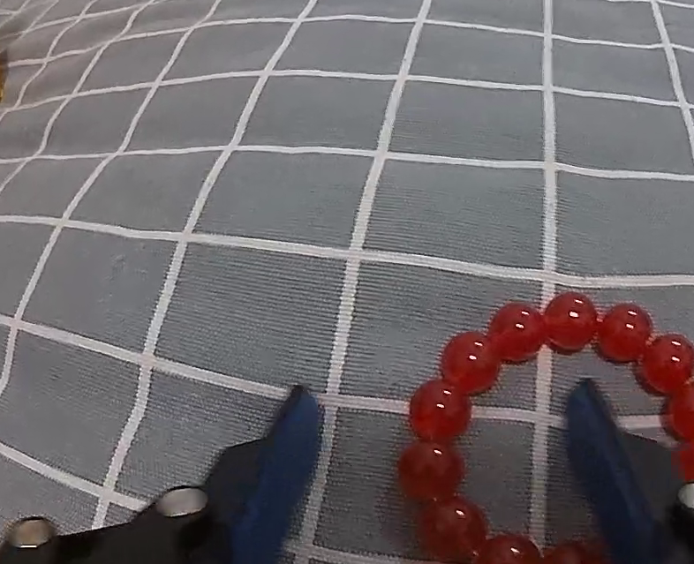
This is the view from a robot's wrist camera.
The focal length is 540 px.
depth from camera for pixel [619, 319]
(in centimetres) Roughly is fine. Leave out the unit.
11
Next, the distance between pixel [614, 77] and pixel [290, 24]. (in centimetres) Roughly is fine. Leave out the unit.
13
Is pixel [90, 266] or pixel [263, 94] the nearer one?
pixel [90, 266]
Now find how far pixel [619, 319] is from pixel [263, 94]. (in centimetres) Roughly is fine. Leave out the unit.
14
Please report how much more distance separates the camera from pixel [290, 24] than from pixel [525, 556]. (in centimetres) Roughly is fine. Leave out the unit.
11
